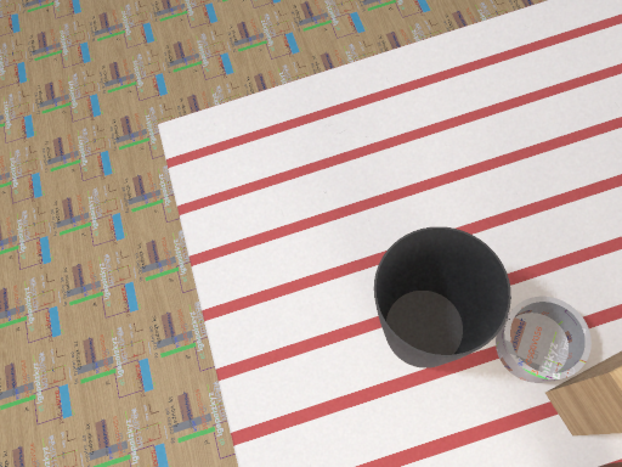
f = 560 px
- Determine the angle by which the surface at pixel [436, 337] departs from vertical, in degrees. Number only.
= 90
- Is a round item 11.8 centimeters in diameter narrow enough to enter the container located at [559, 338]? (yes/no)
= no
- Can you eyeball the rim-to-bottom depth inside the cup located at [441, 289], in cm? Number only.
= 13.4
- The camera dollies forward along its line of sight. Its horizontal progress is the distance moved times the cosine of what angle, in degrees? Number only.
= 68
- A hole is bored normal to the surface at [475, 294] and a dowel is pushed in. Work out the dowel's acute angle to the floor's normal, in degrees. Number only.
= 85
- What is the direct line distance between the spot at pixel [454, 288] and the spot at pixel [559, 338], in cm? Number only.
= 10.6
